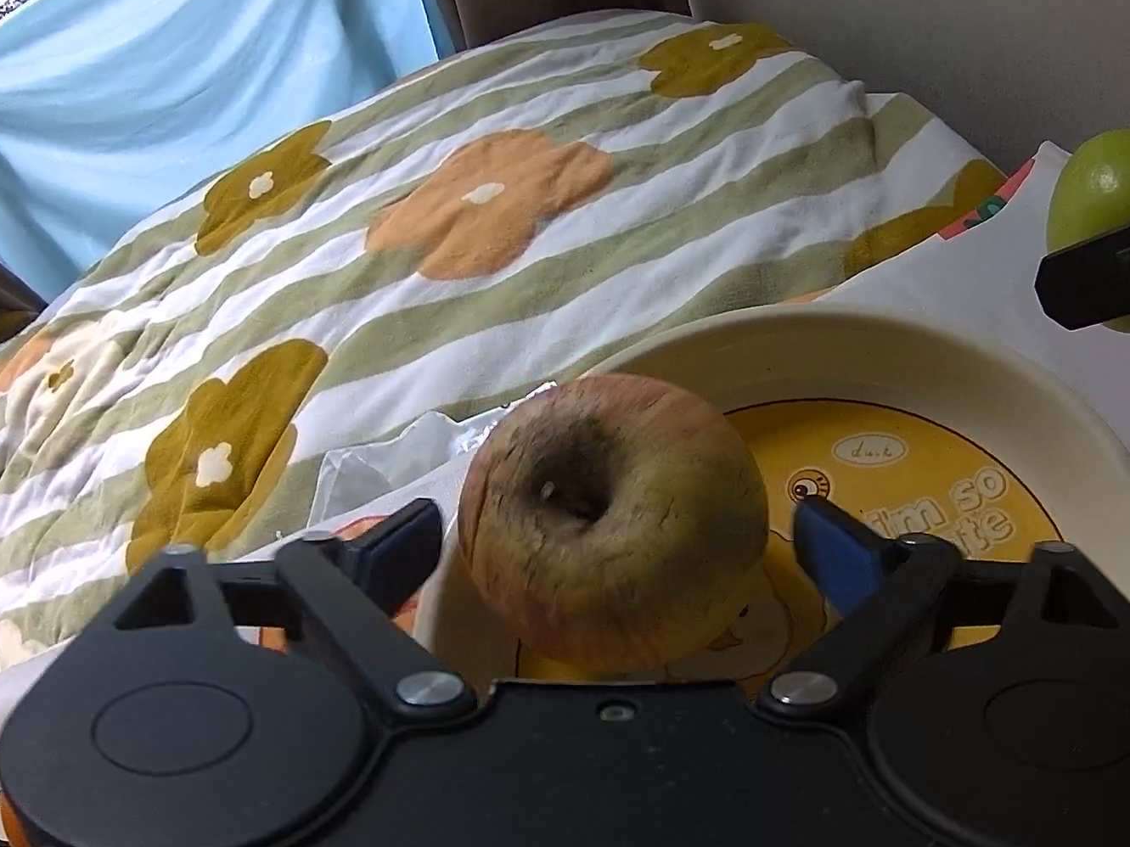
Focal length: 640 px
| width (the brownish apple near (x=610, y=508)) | 7 cm |
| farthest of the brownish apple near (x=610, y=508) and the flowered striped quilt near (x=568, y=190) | the flowered striped quilt |
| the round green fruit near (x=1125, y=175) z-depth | 11 cm |
